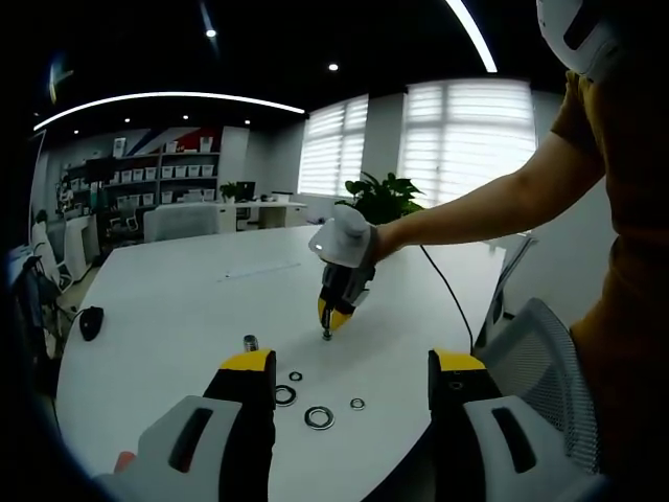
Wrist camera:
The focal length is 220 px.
1. Compute the norm of the vector from the spot at (157, 261) to the spot at (212, 419). Answer in centimeters. A rough figure will do.
I'd say 82 cm.
2. Compute the norm of the vector from the spot at (167, 271) to the spot at (289, 245). Answer in centimeters. A rough figure will do.
I'd say 55 cm.
3. Compute the norm of the vector from the spot at (344, 119) to the spot at (451, 176). Answer in centimeters. A rough figure will do.
I'd say 226 cm.
4. Work out how far the spot at (451, 176) is from the camera's viewpoint. Answer in centimeters. A rough figure will do.
Approximately 221 cm.
5. Tell me if the spot at (386, 318) is nearer to the camera than 70 cm.
Yes.
6. Tell me the distance from the viewpoint to the spot at (157, 261). Answer in centimeters. A rough figure will do.
58 cm or so.
7. What depth does the camera see the spot at (212, 419) at (centimeters)? A rough figure will do.
The depth is 5 cm.
8. Tell me the distance between the camera and the spot at (167, 271). Answer in centimeters. A rough figure will do.
About 53 cm.
